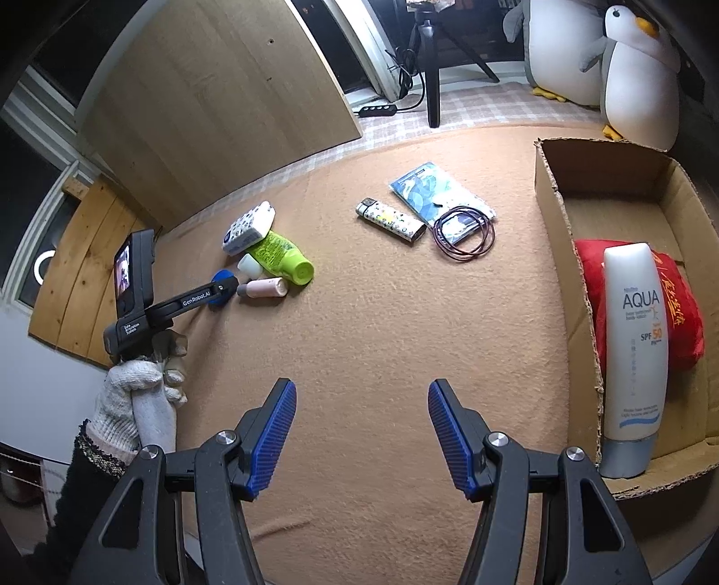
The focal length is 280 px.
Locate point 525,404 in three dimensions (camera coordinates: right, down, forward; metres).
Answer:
(0.118, 0.066, 0.165)

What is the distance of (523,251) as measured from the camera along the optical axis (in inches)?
8.09

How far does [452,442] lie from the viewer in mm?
82

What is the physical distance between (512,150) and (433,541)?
391 mm

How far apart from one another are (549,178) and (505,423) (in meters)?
0.18

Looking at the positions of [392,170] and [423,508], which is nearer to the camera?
[423,508]

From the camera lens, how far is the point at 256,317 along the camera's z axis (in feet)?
1.00

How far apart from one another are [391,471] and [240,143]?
1.681 feet

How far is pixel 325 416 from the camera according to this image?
8.90 inches

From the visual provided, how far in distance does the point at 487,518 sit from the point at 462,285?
19.5 cm

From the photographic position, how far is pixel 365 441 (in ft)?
0.67

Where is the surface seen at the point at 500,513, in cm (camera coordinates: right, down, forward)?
(3.2, 4.6, 4.5)

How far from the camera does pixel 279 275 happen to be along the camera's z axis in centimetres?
29.3

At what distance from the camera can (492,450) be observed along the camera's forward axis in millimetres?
68

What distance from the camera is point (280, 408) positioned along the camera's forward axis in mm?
96

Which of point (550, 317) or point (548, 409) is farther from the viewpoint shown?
point (550, 317)

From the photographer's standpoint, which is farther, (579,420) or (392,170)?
(392,170)
